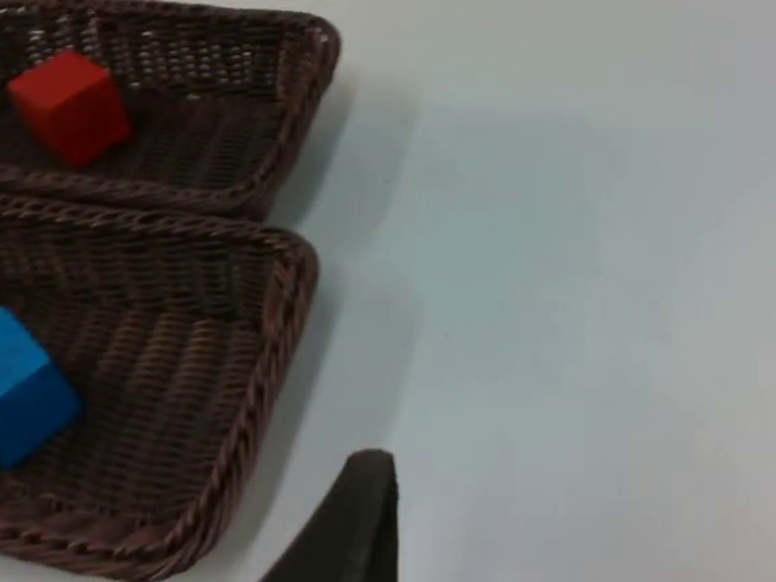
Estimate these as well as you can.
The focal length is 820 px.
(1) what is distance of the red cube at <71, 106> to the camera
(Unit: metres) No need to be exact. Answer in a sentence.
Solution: The estimated depth of the red cube at <71, 106> from the camera is 0.53 m.
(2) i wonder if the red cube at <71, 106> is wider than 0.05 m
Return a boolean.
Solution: True
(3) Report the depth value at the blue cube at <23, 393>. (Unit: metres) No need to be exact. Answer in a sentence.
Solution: Looking through the camera, the blue cube at <23, 393> is about 0.40 m away.
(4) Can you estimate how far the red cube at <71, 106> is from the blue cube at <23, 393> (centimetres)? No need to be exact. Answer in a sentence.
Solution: The direct distance between the blue cube at <23, 393> and the red cube at <71, 106> works out to 21 cm.
